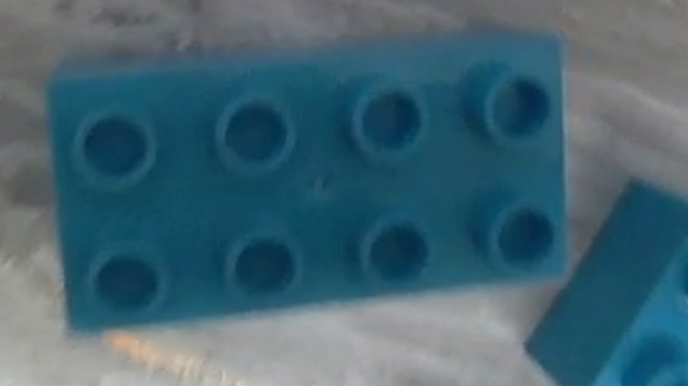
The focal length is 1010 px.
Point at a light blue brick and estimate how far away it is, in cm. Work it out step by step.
Position in the image: (310, 177)
Opposite edges: (57, 203), (564, 155)
Size in pixels = √((564 − 57)² + (203 − 155)²) = 509 px
Real size ≈ 6.3 cm
Distance = focal length × real size / size in pixels = 1010 × 6.3 / 509 = 12.5 cm
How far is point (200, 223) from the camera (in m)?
0.120
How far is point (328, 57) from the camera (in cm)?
12.1
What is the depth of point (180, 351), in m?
0.141
